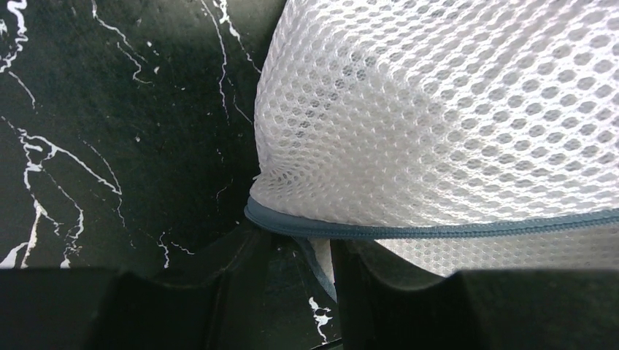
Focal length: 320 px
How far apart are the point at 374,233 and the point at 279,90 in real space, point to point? roughly 0.051 meters
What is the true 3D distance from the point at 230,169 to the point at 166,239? About 0.047 meters apart.
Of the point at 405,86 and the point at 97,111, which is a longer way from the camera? Looks like the point at 97,111.
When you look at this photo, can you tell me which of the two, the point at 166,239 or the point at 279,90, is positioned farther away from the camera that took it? The point at 166,239 lies farther out.
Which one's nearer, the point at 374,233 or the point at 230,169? the point at 374,233
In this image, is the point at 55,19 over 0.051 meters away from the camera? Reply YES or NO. YES.
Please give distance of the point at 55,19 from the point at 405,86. Just about 0.119 meters.
